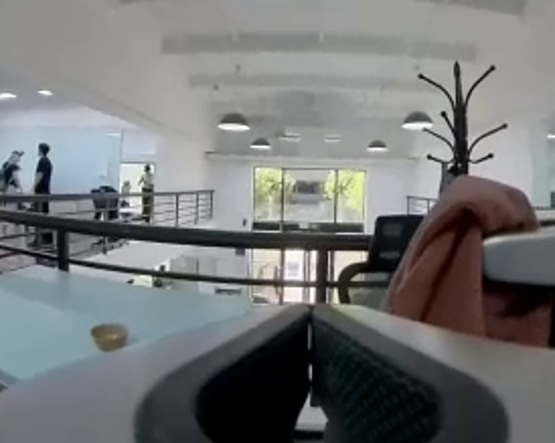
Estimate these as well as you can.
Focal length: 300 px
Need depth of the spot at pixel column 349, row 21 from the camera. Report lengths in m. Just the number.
3.81

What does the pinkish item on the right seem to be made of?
Soft fabric

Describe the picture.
A wrist camera looks over a pale table with a small bowl on it, towards a railing, a chair, a coat stand and a bright open hall with people standing across the way.

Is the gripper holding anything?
No, the gripper doesn't appear to be holding anything.

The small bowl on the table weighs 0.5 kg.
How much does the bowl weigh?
0.5 kg

